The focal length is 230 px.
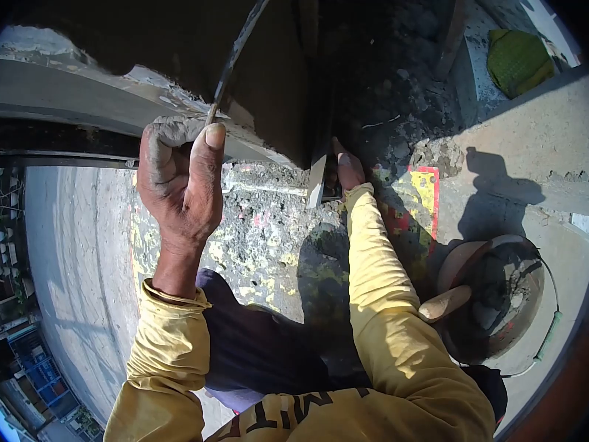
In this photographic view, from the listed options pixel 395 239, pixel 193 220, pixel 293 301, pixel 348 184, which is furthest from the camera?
pixel 293 301

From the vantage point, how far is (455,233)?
465 mm

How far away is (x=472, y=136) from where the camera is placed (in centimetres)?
37.2

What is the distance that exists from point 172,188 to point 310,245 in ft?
1.472

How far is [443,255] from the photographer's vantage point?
0.475m

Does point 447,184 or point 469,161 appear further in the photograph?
point 447,184

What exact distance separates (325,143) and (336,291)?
0.364 metres

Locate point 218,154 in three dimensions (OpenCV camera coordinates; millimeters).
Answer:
(-54, -48, 150)

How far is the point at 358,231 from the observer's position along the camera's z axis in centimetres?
39.5

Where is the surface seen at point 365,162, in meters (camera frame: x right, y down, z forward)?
(0.171, -0.143, 0.516)

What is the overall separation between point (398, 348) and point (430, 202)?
388mm

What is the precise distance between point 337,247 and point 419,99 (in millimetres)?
460

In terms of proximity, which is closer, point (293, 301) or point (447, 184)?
point (447, 184)

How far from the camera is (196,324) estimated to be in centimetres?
22.0

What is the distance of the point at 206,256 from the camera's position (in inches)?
26.33

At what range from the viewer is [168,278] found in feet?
0.648

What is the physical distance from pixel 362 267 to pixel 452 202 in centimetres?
32.6

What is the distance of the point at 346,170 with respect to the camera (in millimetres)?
428

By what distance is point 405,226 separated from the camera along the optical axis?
504 mm

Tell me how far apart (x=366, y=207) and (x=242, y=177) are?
1.116 feet

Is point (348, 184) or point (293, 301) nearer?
point (348, 184)

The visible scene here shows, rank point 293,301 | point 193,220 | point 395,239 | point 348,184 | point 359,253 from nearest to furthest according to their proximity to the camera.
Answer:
point 193,220 < point 359,253 < point 348,184 < point 395,239 < point 293,301

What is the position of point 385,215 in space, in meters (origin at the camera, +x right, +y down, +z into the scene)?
(0.219, -0.014, 0.512)
